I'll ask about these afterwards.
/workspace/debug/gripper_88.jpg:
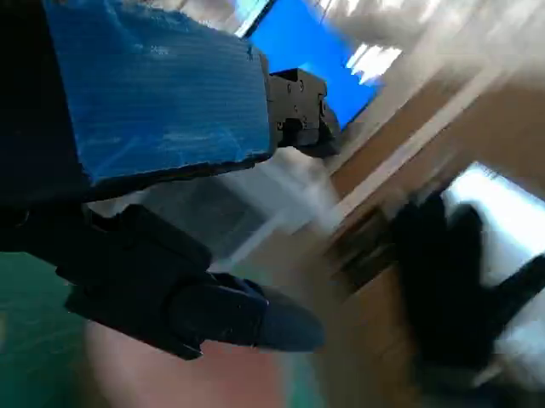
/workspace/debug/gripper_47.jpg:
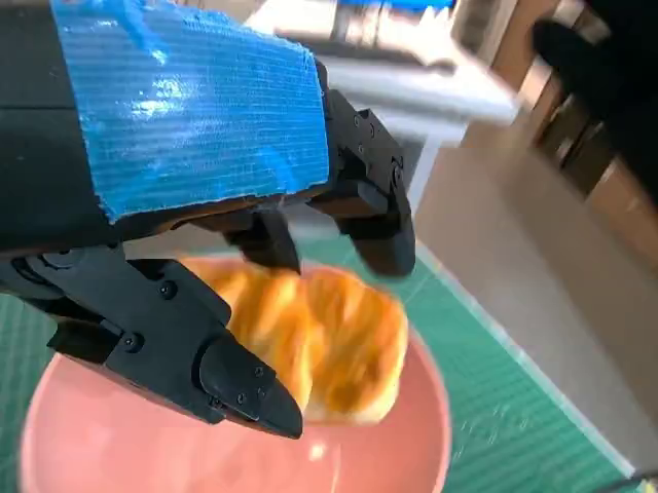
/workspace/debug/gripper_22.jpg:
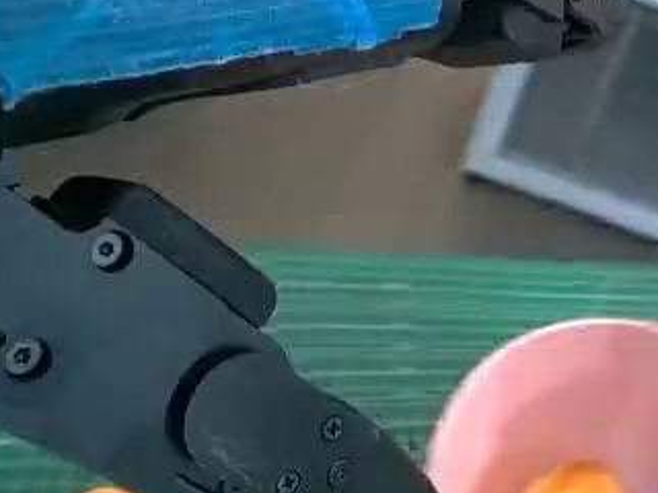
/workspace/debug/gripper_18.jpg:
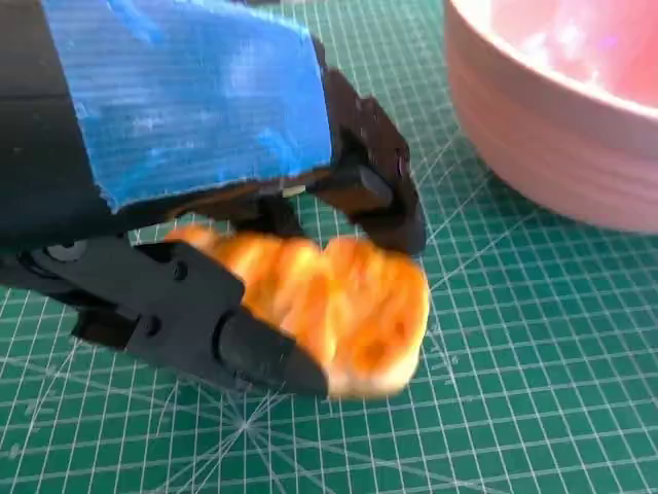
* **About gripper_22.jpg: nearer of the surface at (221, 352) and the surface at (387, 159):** The surface at (221, 352)
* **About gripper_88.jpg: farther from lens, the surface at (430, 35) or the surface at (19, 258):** The surface at (430, 35)
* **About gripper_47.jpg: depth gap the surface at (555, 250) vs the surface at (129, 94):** 1.9 m
